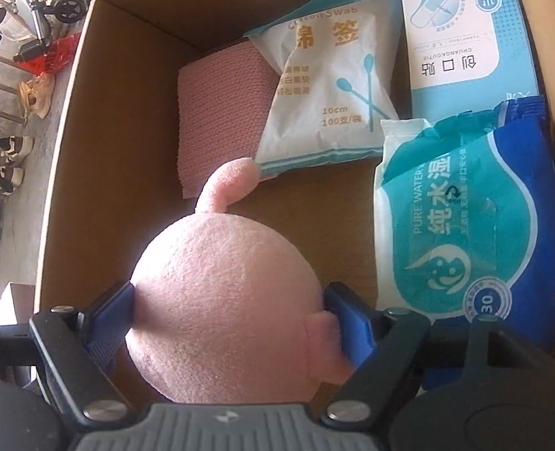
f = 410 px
Taking the surface at [268, 390] as the reference, how far behind it is the surface at [524, 173] in depth? I need it in cm.
about 3.7 cm
Taking the pink plush seen at [222, 298] as the reference, how far behind it is the surface at [379, 68] in depth? I need it in cm.
about 10.7 cm
Taking the surface at [487, 249] as the reference, how far behind it is the surface at [291, 216] in depth? I need it in cm.
about 12.4 cm
From the surface at [524, 173], how far is the surface at [487, 249]? I need it in cm.
about 3.7 cm
If I'm looking through this camera, how far away is the surface at [427, 209]? I need it in cm.
about 18.5 cm
